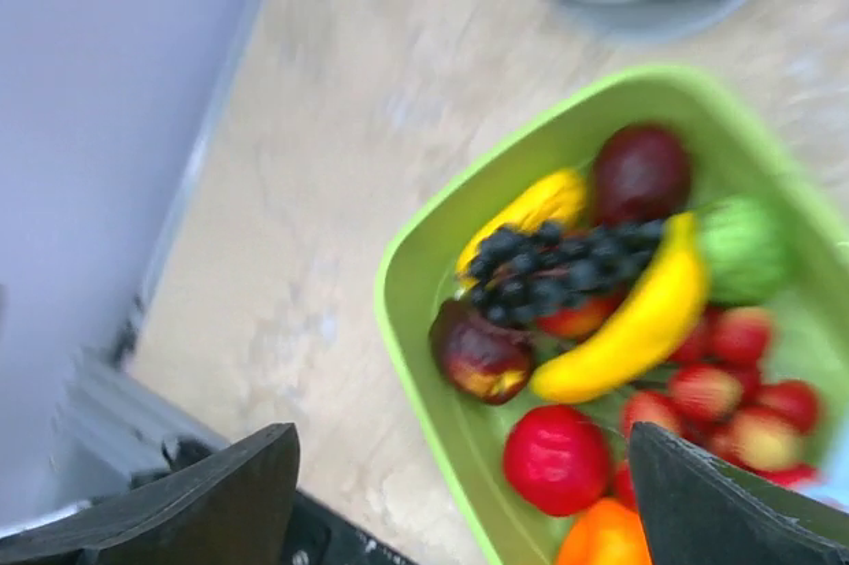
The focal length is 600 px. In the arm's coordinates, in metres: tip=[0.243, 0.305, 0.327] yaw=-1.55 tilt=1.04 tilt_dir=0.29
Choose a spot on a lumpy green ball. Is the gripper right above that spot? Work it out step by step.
Lumpy green ball: at (744, 246)
Going straight down, the gripper lands at: (645, 438)
Gap right in the image ~ 0.074 m
Gap up in the image ~ 0.112 m
Image right, in the arm's axes = (cos(yaw), sin(yaw)) = (cos(-1.55), sin(-1.55)) = (0.021, -1.000)
Image up, in the arm's axes = (-sin(yaw), cos(yaw)) = (1.000, 0.021)
Move = gap right * image right + gap up * image up = 0.074 * (0.021, -1.000) + 0.112 * (1.000, 0.021) = (0.114, -0.072) m
Goal = tip + move = (0.243, 0.305) + (0.114, -0.072) = (0.357, 0.233) m
Distance to move = sqrt(0.114**2 + (-0.072)**2) = 0.135 m
Lined up (within 0.02 m)? 0.135 >= 0.02, so no
